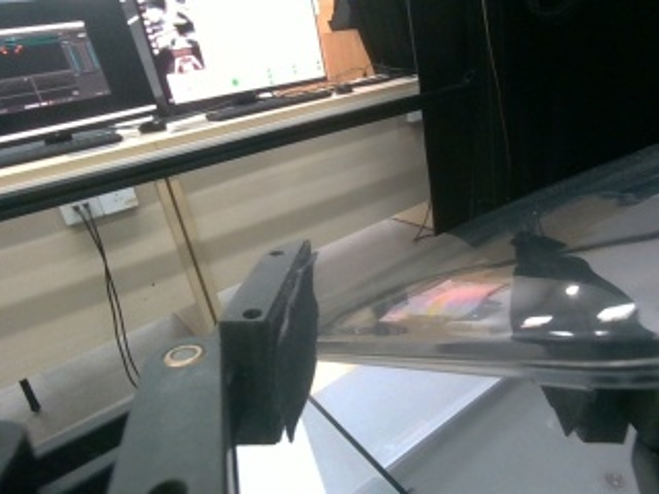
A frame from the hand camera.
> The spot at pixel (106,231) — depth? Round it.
approximately 1.2 m
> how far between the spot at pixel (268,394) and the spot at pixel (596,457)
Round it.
approximately 0.2 m
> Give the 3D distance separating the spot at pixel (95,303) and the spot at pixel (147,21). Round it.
approximately 0.9 m
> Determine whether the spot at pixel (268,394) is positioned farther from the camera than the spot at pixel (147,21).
no
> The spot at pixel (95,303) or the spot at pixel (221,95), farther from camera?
the spot at pixel (221,95)
